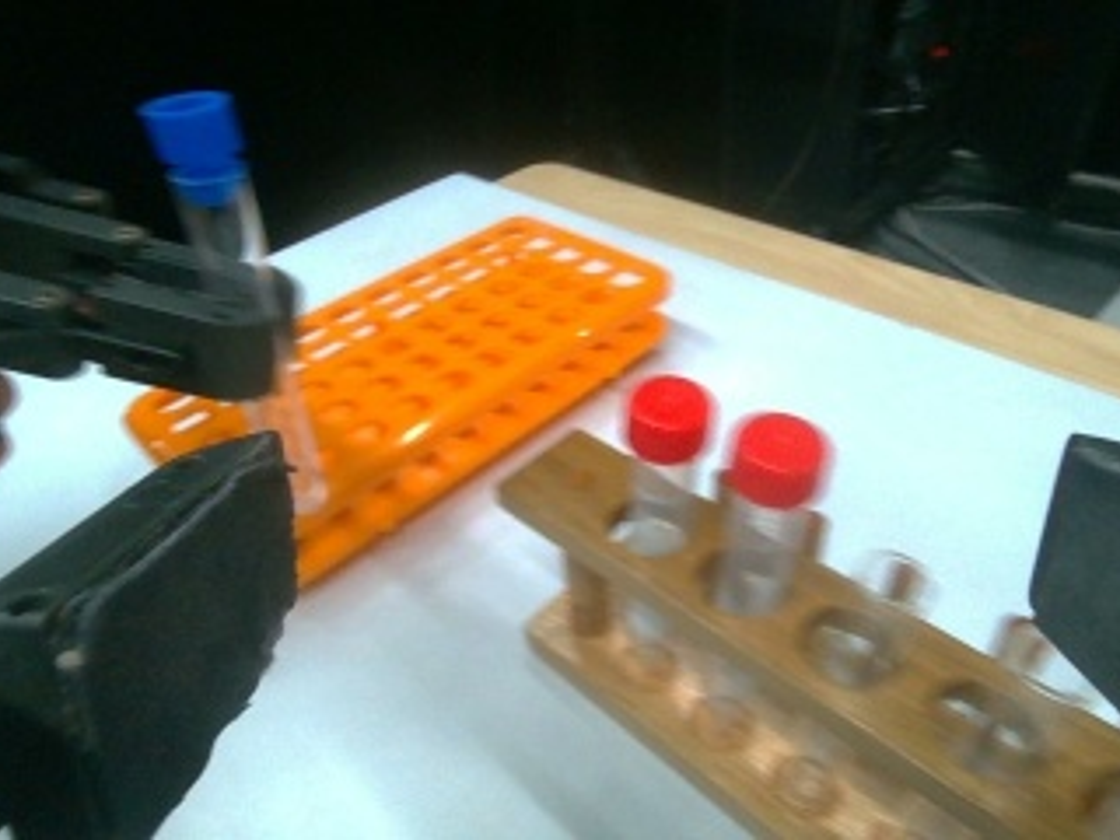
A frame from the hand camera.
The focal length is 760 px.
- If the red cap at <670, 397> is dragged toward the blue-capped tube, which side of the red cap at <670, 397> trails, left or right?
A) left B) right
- B)
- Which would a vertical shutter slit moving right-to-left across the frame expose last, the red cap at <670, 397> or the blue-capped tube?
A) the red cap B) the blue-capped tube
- B)
